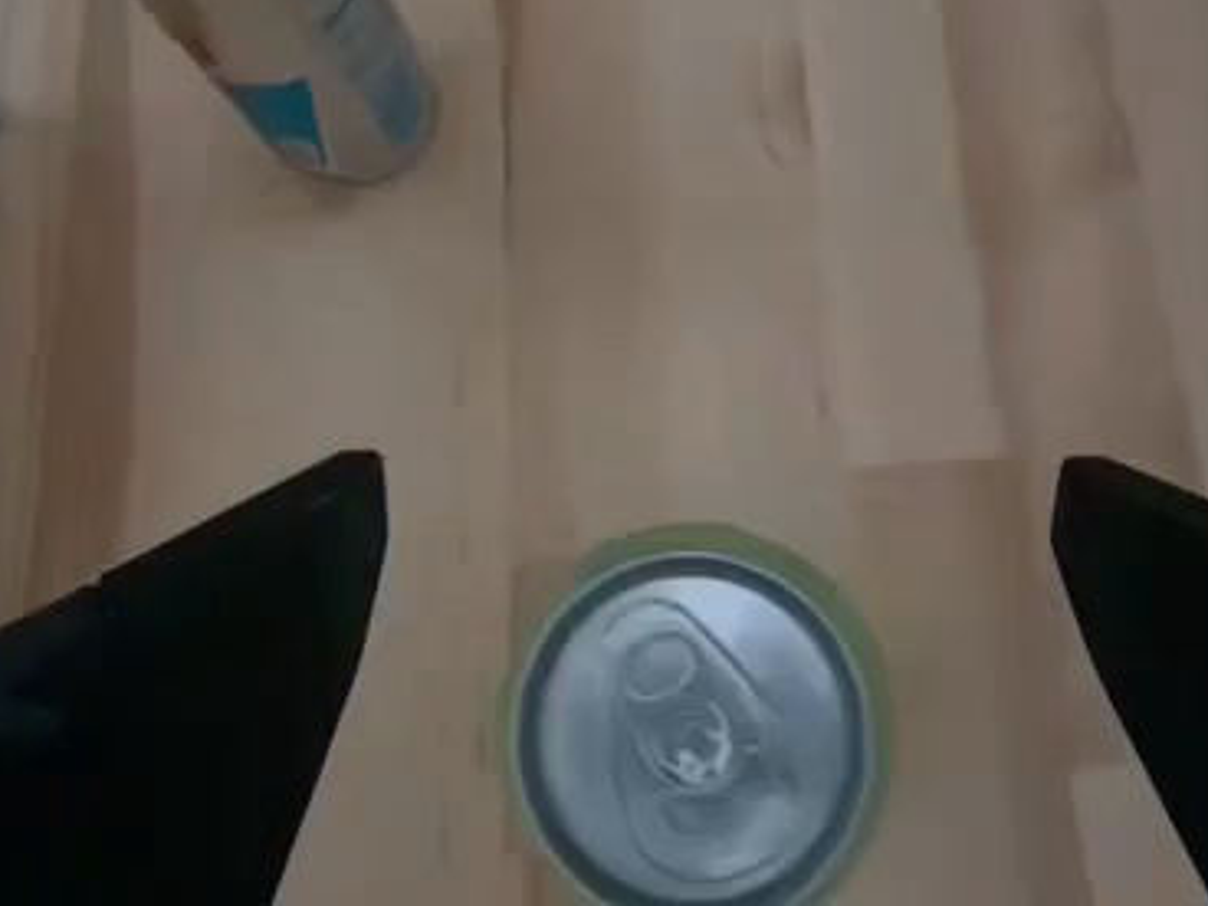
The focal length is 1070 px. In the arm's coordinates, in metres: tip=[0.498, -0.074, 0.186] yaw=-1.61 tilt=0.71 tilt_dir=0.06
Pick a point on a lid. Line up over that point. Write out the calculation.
Lid: at (697, 756)
Spot straight below the gripper: (734, 582)
Offset right in the image ~ -0.006 m
Offset up in the image ~ -0.025 m
Image right, in the arm's axes = (cos(yaw), sin(yaw)) = (cos(-1.61), sin(-1.61)) = (-0.039, -0.999)
Image up, in the arm's axes = (-sin(yaw), cos(yaw)) = (0.999, -0.039)
Move = offset right * image right + offset up * image up = -0.006 * (-0.039, -0.999) + (-0.025) * (0.999, -0.039) = (-0.025, 0.007) m
Goal = tip + move = (0.498, -0.074) + (-0.025, 0.007) = (0.473, -0.067) m
Length of the move = sqrt((-0.025)**2 + 0.007**2) = 0.026 m
Lined up to begin with (within 0.02 m)? 0.026 >= 0.02, so no
